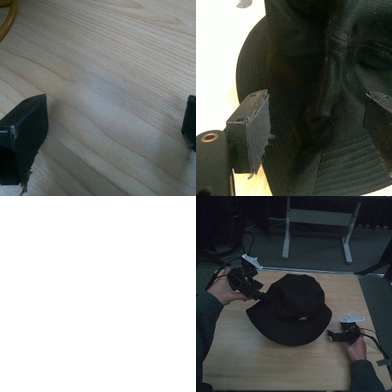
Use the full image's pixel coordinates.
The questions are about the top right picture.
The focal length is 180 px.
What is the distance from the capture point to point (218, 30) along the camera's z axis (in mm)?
406

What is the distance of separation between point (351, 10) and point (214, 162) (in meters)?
0.117

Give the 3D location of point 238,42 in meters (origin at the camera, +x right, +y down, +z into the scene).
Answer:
(-0.121, -0.124, 0.397)

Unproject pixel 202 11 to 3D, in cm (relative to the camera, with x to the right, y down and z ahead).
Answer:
(-21.4, -20.2, 42.1)

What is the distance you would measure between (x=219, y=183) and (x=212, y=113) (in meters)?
0.321

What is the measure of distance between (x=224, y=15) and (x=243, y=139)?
42.7cm

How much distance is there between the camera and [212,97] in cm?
35.5

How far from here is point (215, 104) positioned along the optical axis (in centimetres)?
35.1

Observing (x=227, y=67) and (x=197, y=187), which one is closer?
(x=197, y=187)

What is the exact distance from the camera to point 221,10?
1.391 feet

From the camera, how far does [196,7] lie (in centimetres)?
42.3

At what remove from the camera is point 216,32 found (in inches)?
15.91

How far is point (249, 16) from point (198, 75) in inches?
6.95

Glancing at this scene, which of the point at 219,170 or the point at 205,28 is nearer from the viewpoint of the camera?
the point at 219,170

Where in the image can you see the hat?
[373,33]

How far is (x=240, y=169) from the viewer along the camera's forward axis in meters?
0.081

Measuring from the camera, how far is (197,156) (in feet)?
0.207

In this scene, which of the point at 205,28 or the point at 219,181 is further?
the point at 205,28
